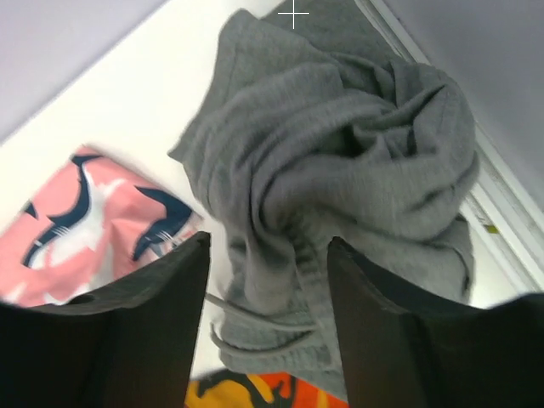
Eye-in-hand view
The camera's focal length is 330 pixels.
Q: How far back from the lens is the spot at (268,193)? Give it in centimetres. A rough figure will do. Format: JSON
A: {"estimate_cm": 20}
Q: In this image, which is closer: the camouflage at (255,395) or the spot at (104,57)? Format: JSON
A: {"estimate": "camouflage at (255,395)"}
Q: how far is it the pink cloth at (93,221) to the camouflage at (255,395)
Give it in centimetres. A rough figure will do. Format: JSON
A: {"estimate_cm": 23}
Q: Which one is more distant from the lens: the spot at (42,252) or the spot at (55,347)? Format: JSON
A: {"estimate": "spot at (42,252)"}
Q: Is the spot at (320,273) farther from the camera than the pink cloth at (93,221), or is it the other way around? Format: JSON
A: {"estimate": "pink cloth at (93,221)"}
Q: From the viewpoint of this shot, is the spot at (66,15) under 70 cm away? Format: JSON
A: {"estimate": true}
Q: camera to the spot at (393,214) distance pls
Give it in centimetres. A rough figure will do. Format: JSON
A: {"estimate_cm": 19}
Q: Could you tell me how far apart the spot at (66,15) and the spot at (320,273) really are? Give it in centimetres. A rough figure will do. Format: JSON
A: {"estimate_cm": 33}
